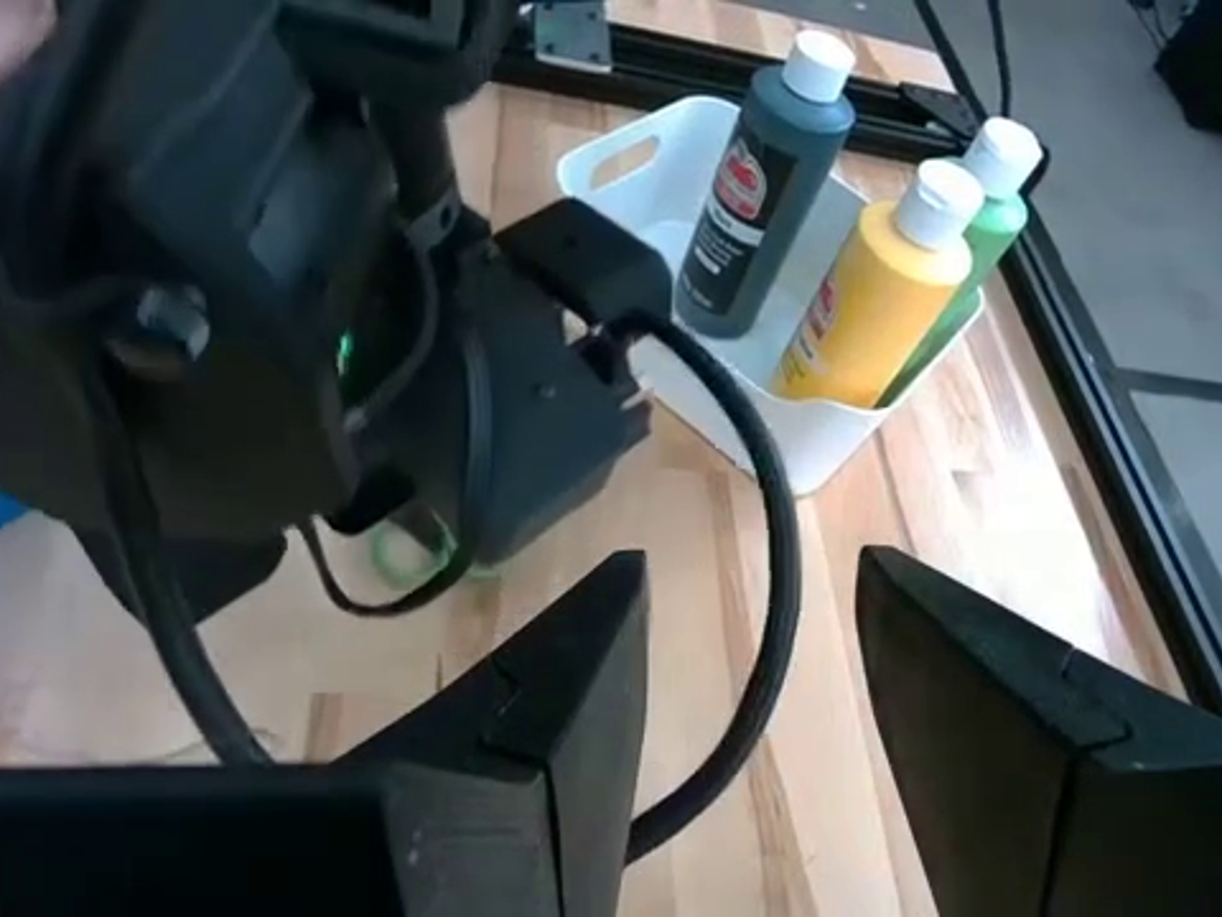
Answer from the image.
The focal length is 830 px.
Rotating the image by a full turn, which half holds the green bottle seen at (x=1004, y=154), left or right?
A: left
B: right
B
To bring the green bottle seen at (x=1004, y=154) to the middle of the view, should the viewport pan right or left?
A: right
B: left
A
